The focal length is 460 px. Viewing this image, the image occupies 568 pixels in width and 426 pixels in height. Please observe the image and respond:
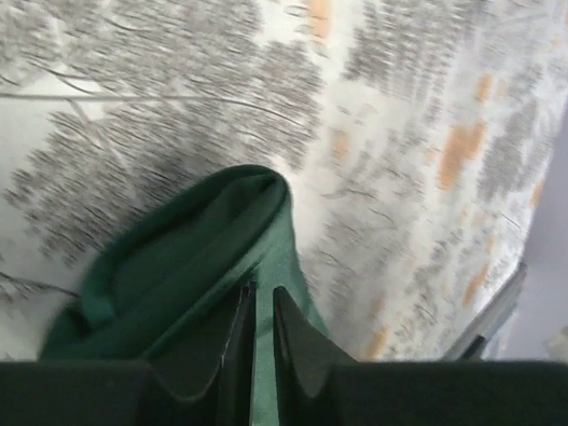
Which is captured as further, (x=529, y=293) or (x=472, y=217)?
(x=529, y=293)

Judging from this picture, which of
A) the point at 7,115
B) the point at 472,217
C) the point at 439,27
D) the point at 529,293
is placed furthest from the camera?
the point at 529,293

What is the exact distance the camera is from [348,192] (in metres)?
0.228

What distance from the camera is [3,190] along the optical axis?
0.339 feet

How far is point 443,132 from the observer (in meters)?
0.303

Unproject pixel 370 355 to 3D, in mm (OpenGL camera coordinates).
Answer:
(60, -99, -320)

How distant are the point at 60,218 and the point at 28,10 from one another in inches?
1.90

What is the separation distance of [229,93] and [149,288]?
0.066 metres

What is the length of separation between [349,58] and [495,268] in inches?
17.64

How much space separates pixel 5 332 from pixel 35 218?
0.099 feet

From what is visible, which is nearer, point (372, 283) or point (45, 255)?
point (45, 255)

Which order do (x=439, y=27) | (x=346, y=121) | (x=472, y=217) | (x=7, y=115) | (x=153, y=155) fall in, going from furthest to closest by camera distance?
(x=472, y=217)
(x=439, y=27)
(x=346, y=121)
(x=153, y=155)
(x=7, y=115)

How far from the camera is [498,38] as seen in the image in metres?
0.332

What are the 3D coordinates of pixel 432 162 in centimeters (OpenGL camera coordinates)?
(9.6, 3.3, -30.5)

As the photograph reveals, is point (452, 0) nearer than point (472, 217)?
Yes

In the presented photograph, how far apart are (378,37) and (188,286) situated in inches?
5.77

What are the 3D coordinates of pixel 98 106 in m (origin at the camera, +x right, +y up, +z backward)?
(-0.047, 0.027, -0.116)

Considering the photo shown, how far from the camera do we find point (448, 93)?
292 millimetres

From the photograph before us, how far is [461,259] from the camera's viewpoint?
0.429 metres

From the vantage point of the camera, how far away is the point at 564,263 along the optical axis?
72.1cm

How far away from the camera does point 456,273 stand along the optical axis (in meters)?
0.430

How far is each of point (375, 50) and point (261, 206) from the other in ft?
0.362

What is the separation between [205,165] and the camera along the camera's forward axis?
0.150 metres
